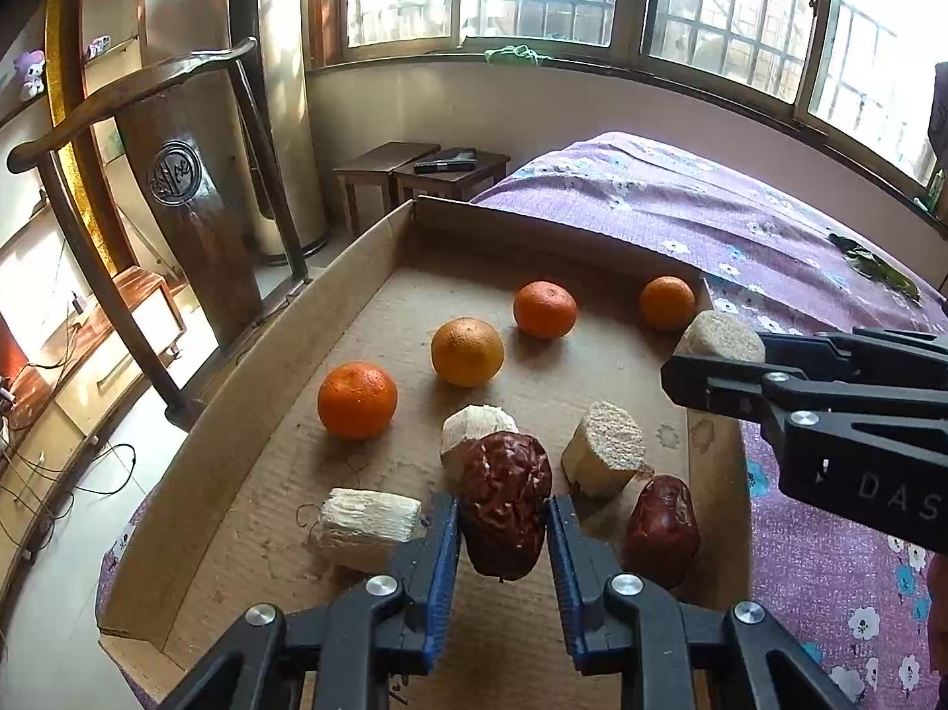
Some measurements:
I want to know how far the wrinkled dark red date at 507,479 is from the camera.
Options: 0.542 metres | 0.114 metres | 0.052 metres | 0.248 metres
0.114 metres
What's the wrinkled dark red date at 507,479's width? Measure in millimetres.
25 millimetres
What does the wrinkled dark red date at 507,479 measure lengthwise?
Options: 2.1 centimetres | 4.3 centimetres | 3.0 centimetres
4.3 centimetres
